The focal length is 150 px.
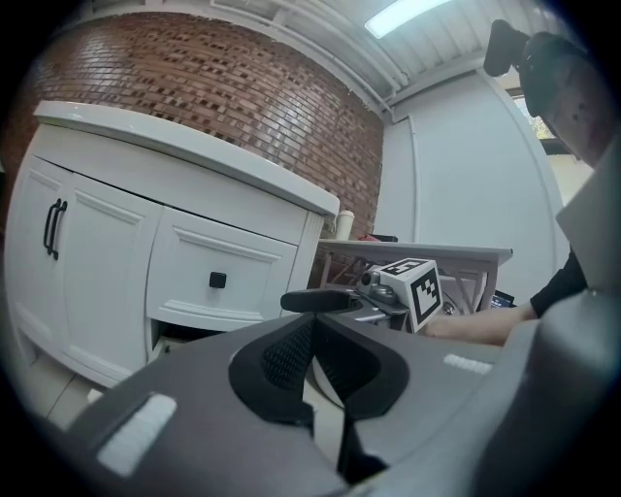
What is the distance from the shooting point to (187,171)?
0.21 metres

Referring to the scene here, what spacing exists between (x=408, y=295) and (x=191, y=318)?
354 millimetres

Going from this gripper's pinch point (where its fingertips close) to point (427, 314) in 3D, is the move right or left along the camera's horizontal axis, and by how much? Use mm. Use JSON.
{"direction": "right", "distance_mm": 120}

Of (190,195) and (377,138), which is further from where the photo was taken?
(377,138)

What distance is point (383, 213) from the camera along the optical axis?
135.0cm

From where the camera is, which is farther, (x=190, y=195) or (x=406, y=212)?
(x=406, y=212)

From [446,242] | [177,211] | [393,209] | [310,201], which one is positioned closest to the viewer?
[177,211]

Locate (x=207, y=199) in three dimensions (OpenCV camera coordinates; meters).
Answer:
(-0.197, -0.091, 0.235)

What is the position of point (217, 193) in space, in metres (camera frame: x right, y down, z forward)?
(-0.180, -0.104, 0.244)

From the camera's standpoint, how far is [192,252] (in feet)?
0.74

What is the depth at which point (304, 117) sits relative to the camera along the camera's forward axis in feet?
3.01

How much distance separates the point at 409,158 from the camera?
1.20 m

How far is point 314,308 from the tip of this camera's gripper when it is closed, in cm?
6.1

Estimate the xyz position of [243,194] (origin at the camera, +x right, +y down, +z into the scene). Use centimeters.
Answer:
(-13.8, -10.7, 27.0)

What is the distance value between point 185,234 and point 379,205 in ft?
5.11

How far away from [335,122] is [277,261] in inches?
56.02

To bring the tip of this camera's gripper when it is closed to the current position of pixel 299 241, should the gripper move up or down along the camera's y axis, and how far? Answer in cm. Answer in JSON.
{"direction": "up", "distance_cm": 6.8}

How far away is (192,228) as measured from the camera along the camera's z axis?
22.3 centimetres

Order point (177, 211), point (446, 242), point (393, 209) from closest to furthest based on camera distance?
point (177, 211) → point (446, 242) → point (393, 209)

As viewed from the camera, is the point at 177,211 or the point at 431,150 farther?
the point at 431,150

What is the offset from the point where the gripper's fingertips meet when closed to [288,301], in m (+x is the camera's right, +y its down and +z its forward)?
(-0.036, 0.012, 0.059)

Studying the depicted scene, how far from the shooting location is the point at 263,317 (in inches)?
11.86

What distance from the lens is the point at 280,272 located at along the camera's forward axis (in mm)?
321

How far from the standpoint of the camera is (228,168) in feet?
0.75

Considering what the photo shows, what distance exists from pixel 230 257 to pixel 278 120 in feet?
3.47

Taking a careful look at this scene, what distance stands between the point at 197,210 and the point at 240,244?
10.4 centimetres

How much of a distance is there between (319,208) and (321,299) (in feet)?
0.75
